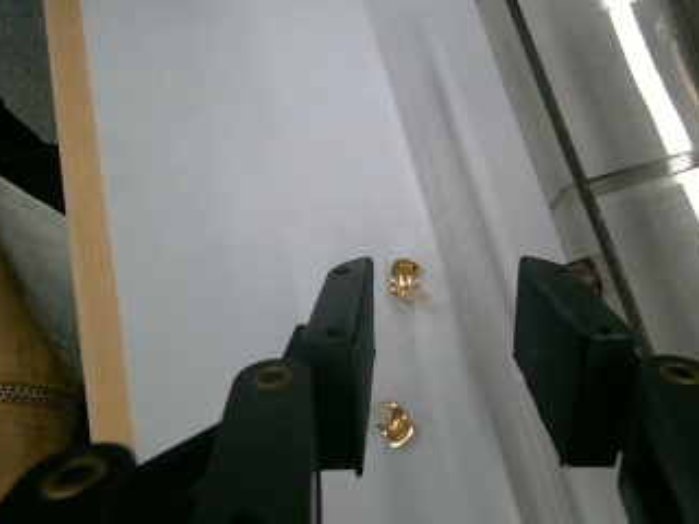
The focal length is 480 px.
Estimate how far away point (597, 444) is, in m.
0.073
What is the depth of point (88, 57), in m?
0.183
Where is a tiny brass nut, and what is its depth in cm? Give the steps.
Location: (392, 420)
Endpoints: (380, 405), (406, 440)
Size in pixels = √((406 - 380)² + (440 - 405)²) = 44 px
Real size ≈ 1.4 cm
Distance from the camera = focal length × real size / size in pixels = 480 × 1.4 / 44 = 15.3 cm
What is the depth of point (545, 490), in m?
0.151
